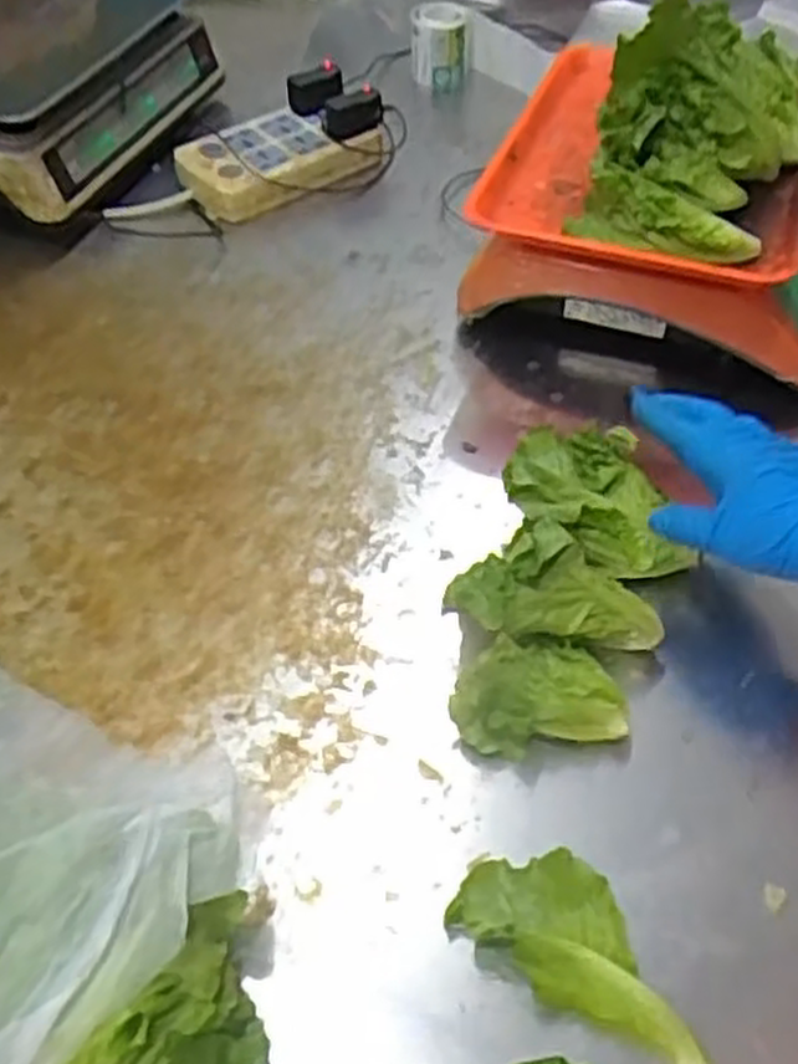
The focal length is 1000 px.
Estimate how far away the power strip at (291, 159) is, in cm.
93.4
